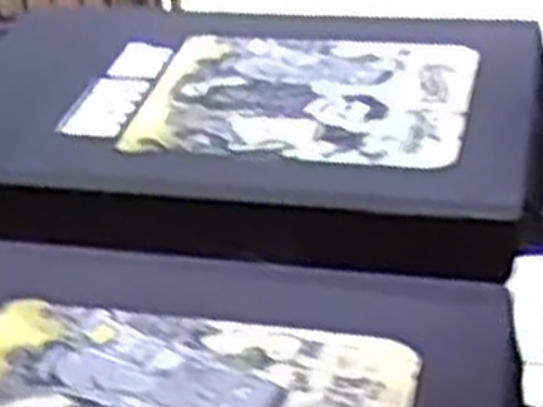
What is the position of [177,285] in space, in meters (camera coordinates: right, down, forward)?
(-0.072, 0.063, 0.911)

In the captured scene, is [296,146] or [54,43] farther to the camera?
[54,43]

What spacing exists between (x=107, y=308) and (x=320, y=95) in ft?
1.233

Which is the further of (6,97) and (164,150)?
(6,97)

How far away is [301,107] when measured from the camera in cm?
115.2

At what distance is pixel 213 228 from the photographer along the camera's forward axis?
112.1 cm

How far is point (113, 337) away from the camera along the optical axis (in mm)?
866

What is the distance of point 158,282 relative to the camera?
2.998 ft

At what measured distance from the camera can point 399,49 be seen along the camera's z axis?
4.060 feet

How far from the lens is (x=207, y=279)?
0.922 meters

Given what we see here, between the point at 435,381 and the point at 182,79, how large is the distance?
0.515 m

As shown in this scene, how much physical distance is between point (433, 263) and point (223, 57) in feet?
1.112

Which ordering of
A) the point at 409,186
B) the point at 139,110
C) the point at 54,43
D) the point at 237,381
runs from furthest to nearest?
the point at 54,43 → the point at 139,110 → the point at 409,186 → the point at 237,381

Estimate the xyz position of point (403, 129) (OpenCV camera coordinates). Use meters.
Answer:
(0.124, -0.069, 1.114)

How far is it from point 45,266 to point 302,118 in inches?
12.72

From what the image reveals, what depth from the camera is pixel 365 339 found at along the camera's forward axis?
0.848m

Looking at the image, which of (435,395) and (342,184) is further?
(342,184)

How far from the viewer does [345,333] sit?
85.7cm

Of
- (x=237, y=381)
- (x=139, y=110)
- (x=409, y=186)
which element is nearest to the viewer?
(x=237, y=381)

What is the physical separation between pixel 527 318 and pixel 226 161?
1409 mm

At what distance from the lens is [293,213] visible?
1.090 meters

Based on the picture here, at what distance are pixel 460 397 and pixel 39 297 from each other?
328 millimetres

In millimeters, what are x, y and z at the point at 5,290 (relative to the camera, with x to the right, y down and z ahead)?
(-208, 68, 923)
